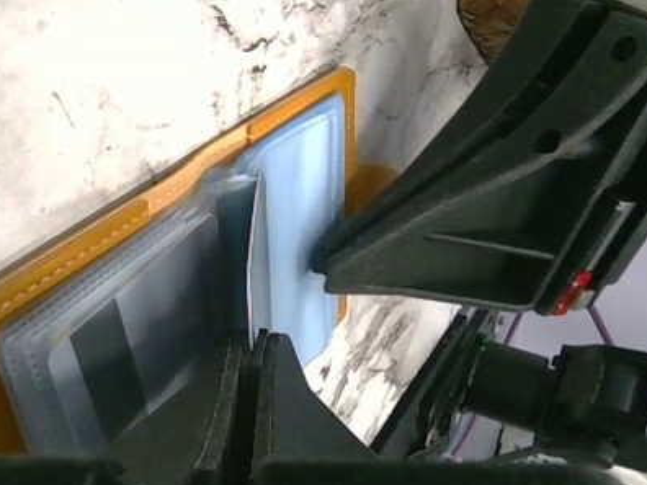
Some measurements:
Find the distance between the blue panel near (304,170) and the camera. ~20 cm
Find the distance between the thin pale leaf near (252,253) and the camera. ~16 cm
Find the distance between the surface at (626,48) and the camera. ~20 cm
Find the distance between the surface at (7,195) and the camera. ~11 cm
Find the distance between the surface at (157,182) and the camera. ~15 cm
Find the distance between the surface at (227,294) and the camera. ~17 cm
